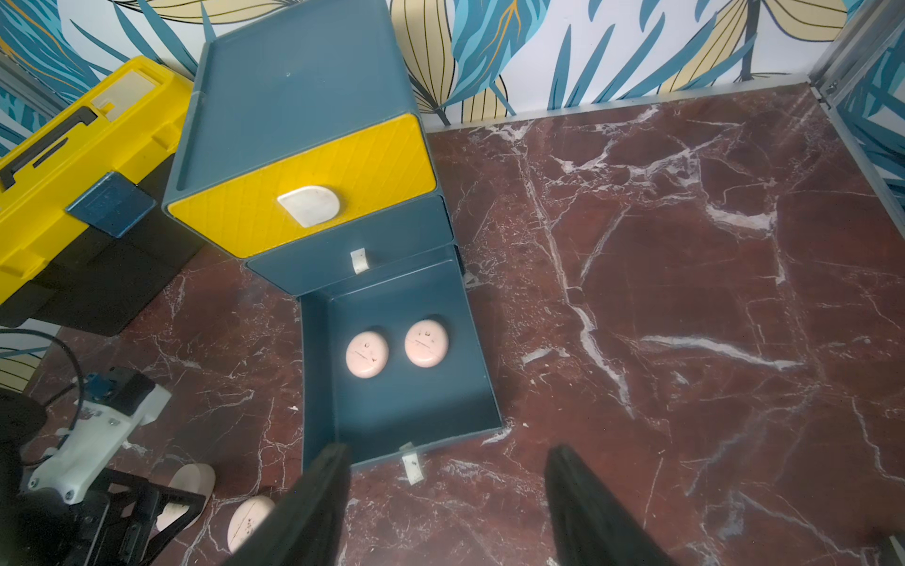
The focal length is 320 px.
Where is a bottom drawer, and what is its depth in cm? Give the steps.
Position in the image: (429, 407)
Endpoints: (304, 383), (477, 336)
Size in the image = sqrt((477 - 304)^2 + (383 - 336)^2) = 179 px
Physical size ≈ 19.0 cm
Depth = focal length * physical size / size in the image = 320 * 19.0 / 179 = 34.0 cm
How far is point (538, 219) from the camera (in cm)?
41.5
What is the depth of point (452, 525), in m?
0.295
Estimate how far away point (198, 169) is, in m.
0.232
